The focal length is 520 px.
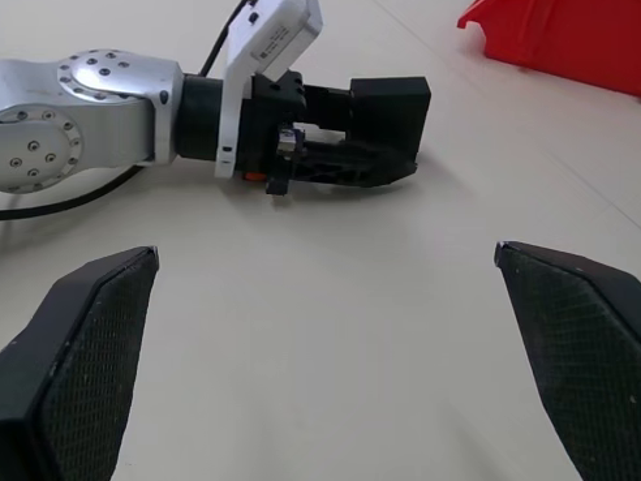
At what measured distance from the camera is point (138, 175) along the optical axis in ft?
1.037

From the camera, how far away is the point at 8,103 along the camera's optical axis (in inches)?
8.82

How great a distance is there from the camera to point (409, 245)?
11.53 inches

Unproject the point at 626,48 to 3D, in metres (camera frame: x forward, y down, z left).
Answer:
(0.396, -0.144, -0.228)

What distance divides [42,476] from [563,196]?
332 mm

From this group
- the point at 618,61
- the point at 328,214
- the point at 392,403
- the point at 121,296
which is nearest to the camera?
the point at 121,296

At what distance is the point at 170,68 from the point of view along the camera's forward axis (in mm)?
272

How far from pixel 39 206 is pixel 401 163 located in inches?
8.35

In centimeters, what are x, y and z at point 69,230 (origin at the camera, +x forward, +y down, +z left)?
(28.4, -0.6, 14.4)

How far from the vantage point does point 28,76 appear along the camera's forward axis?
239 mm

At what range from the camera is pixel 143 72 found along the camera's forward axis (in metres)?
0.265

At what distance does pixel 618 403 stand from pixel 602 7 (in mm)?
401

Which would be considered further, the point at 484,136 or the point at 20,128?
the point at 484,136

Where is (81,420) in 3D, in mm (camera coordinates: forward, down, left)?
(65, 23, 31)

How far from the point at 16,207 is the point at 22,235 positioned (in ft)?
0.073

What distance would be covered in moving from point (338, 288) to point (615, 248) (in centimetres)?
16.0

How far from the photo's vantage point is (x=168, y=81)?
0.266 m

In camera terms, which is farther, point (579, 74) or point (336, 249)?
point (579, 74)

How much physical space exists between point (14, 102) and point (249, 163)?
122 mm

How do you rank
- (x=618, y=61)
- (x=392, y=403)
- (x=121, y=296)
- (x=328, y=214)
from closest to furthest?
(x=121, y=296) < (x=392, y=403) < (x=328, y=214) < (x=618, y=61)

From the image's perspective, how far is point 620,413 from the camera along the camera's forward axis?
0.072m

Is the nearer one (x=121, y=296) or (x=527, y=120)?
(x=121, y=296)

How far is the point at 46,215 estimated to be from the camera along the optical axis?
0.291m
